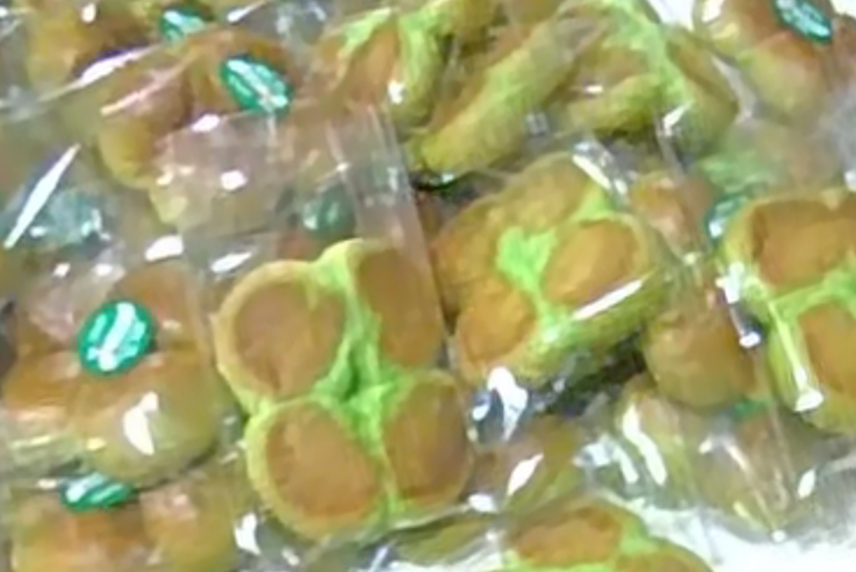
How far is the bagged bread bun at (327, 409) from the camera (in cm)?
67.5
